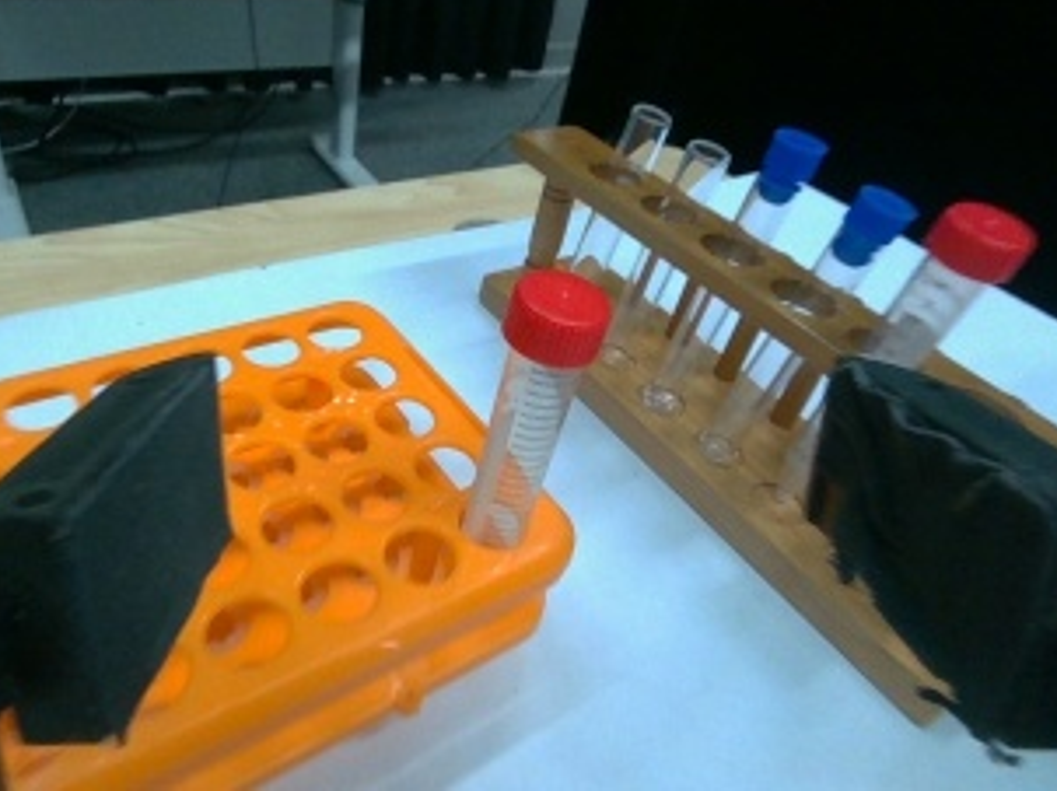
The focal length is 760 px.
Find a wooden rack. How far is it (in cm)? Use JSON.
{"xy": [789, 309], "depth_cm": 23.3}
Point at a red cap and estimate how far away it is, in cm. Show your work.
Position in the image: (558, 316)
Edges: (512, 303), (602, 333)
Size in the image = √((602 − 512)² + (333 − 303)²) = 95 px
True size ≈ 1.9 cm
Distance = focal length × true size ÷ size in the image = 760 × 1.9 ÷ 95 = 15.2 cm
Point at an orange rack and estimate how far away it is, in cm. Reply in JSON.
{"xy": [358, 603], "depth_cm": 17.8}
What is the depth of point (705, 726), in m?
0.215
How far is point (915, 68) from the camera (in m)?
0.967
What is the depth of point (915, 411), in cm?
7.9
